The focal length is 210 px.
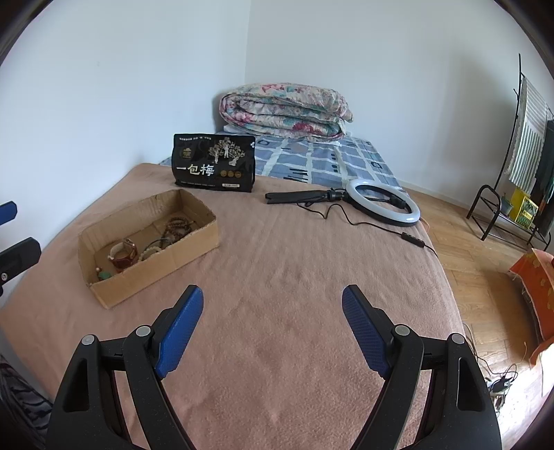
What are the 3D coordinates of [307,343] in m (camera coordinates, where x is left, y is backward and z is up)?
(-0.048, -0.261, -0.155)

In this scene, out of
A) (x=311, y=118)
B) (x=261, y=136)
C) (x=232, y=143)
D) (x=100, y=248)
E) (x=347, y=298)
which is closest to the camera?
(x=347, y=298)

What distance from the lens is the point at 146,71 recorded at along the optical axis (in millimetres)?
511

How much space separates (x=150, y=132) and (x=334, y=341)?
881 millimetres

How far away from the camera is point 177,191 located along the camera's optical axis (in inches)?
17.40

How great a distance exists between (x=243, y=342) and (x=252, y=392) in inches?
2.83

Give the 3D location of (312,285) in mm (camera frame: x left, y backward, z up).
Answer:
(-66, -342, -91)

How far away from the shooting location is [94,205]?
470 millimetres

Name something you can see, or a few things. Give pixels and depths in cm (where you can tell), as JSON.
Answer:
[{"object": "pink blanket", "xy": [294, 277], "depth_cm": 35.2}, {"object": "ring light", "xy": [383, 203]}]

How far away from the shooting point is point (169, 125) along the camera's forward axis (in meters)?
0.771

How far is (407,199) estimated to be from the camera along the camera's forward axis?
603 millimetres

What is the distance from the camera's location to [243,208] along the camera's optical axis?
50.7 centimetres

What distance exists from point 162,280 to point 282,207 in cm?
32.7

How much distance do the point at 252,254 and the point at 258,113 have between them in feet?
3.196

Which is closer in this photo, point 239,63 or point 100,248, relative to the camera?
point 100,248

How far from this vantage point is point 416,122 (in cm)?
122.5

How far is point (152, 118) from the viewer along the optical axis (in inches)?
25.69

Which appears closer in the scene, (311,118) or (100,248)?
(100,248)
